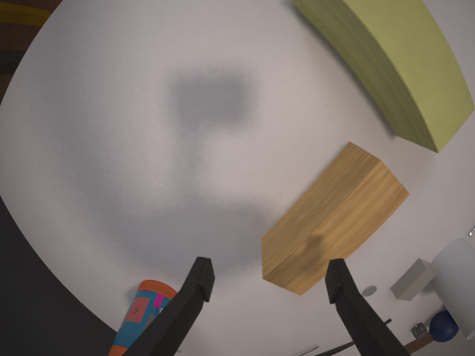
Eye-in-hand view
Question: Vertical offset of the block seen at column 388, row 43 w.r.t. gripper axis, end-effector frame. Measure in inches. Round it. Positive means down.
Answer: -4

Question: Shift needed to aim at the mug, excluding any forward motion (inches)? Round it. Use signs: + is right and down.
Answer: 8, 3

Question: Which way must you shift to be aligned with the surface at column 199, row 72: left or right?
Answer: left

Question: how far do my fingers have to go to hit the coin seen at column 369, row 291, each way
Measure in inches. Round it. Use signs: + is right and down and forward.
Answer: 5, 5, 3

